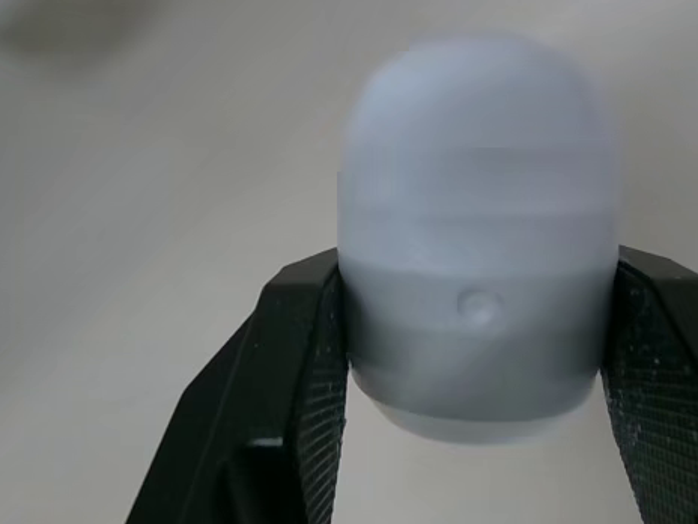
> Determine the physical width of the translucent white lid. I need it in centimetres.
About 3.9 cm
